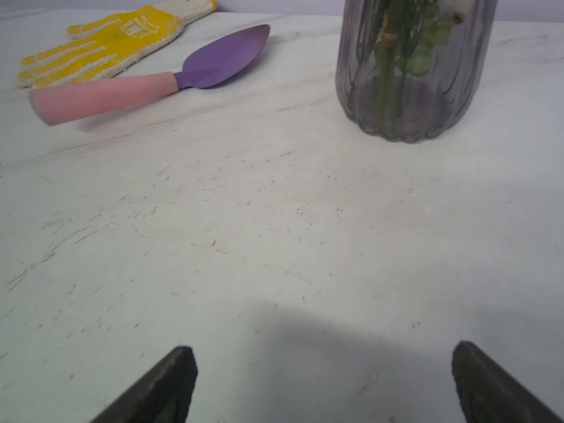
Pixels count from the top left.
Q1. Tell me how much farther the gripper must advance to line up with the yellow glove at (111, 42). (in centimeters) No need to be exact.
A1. 31 cm

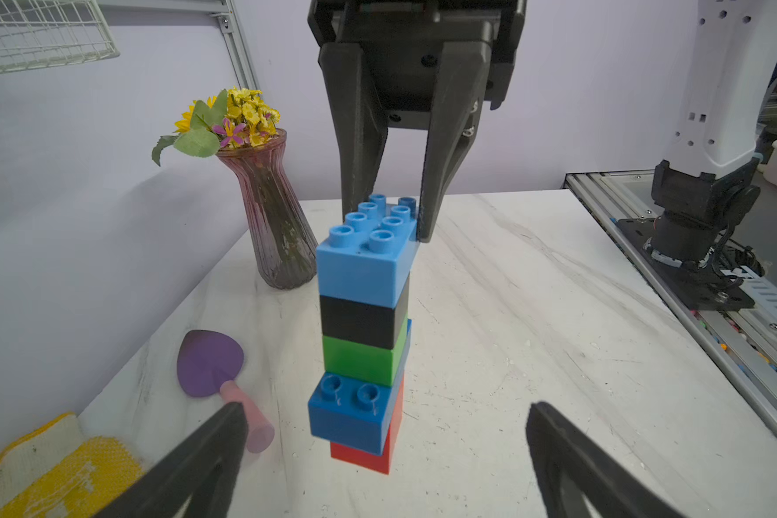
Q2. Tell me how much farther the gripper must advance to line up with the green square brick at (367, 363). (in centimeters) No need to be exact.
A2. 3 cm

